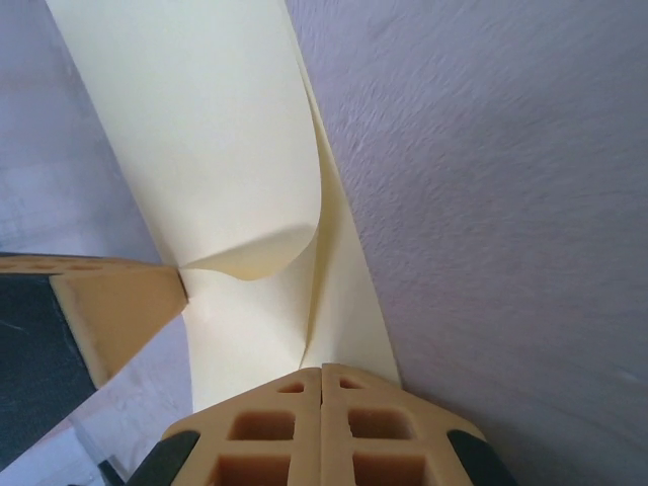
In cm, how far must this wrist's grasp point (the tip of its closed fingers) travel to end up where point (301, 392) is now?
1.7

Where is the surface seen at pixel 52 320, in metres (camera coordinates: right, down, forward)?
(-0.076, 0.022, 0.111)

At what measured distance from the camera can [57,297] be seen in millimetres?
111

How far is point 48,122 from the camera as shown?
202 mm

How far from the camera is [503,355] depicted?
2.55 inches

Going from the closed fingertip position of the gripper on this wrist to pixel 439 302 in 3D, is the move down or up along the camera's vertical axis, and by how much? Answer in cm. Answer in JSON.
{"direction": "up", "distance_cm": 2.3}

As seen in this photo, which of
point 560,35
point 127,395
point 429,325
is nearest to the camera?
point 560,35

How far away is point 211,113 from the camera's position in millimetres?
100

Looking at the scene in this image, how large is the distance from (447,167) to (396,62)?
0.060 feet

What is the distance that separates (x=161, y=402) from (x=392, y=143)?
0.691ft

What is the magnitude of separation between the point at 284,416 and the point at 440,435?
2.7 centimetres

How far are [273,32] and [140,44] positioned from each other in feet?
0.192

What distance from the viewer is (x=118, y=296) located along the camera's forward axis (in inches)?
4.83

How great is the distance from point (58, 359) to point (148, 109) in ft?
0.256

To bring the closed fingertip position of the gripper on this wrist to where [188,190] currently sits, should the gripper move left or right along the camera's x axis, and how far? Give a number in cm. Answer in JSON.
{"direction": "left", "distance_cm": 4.1}

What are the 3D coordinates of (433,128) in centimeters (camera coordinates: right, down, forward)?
(1.7, -1.7, 6.1)

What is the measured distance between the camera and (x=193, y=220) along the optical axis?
12.4 cm

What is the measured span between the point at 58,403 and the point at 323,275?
88 mm

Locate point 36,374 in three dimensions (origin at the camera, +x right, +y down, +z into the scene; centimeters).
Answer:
(-8.0, 3.7, 11.1)

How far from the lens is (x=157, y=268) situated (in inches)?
5.37

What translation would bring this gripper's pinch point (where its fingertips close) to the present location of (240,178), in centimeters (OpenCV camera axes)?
(-2.1, -4.9, 0.7)

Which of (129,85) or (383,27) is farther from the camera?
(129,85)

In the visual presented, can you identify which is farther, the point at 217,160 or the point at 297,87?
the point at 217,160

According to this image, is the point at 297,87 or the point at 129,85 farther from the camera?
the point at 129,85

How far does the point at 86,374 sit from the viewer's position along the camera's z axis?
0.115m

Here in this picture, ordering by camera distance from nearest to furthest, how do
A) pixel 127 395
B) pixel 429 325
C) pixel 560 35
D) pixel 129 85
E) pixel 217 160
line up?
pixel 560 35 → pixel 429 325 → pixel 217 160 → pixel 129 85 → pixel 127 395

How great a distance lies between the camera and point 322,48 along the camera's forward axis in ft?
0.232
